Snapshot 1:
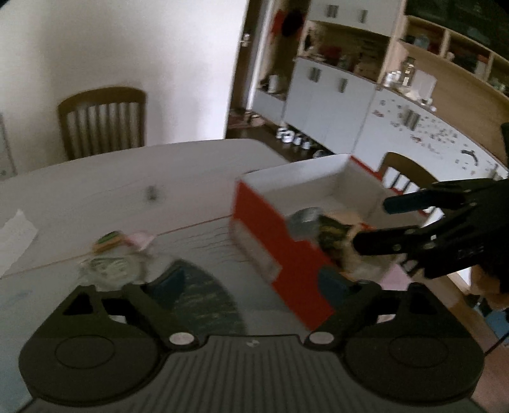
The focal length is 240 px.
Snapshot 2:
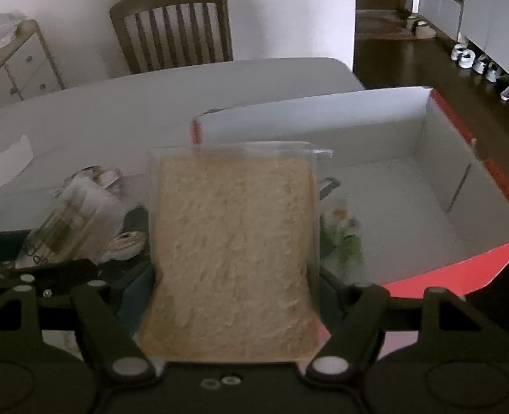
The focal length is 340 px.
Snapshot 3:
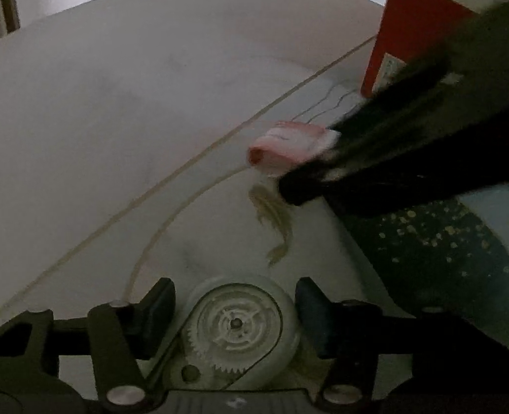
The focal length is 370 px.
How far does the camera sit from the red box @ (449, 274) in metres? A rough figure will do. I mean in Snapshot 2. 0.2 meters
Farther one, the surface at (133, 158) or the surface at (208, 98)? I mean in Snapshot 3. the surface at (208, 98)
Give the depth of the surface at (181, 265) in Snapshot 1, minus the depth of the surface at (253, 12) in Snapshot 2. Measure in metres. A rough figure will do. -0.8 meters
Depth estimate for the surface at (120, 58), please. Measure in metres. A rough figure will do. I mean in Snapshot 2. 1.2 meters
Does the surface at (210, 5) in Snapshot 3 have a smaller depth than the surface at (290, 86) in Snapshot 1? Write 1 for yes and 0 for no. 1
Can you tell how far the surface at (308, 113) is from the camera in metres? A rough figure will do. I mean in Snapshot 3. 0.3 meters
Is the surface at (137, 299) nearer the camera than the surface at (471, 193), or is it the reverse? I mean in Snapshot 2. the surface at (137, 299)
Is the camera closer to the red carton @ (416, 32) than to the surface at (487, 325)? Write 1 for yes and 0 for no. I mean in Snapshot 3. 0
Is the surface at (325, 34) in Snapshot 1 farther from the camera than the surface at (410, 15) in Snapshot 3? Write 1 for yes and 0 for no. 1
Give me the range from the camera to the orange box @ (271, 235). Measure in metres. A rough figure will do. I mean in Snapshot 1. 0.3 meters
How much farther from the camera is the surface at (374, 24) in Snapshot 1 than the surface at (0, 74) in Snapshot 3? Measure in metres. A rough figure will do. 1.1 meters
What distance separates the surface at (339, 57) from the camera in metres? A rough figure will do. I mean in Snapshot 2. 1.3 meters
